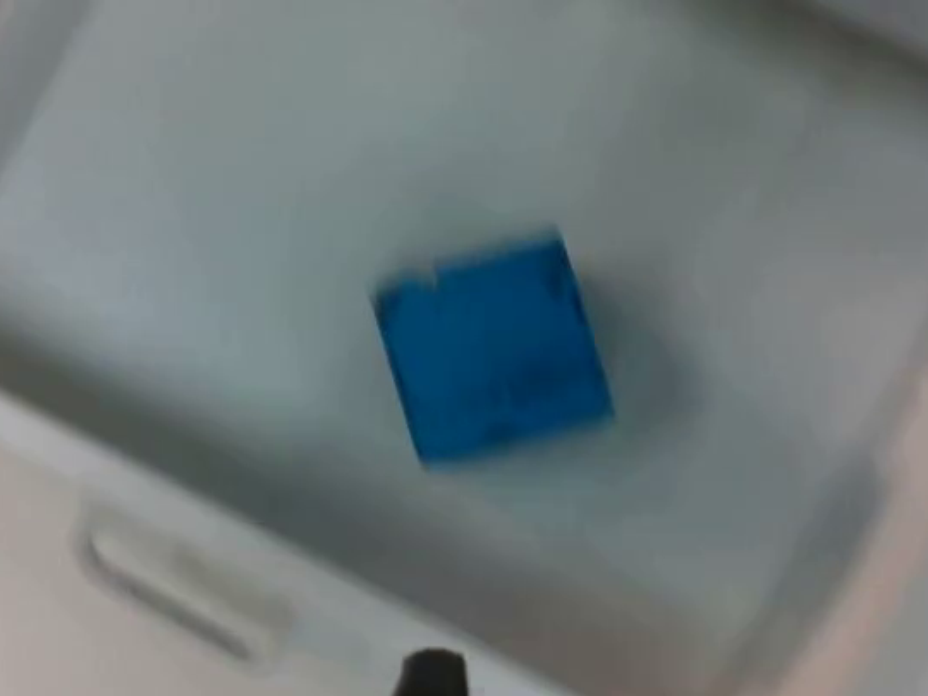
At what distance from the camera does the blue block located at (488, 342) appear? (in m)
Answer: 0.257
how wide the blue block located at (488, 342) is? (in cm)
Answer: 4.9
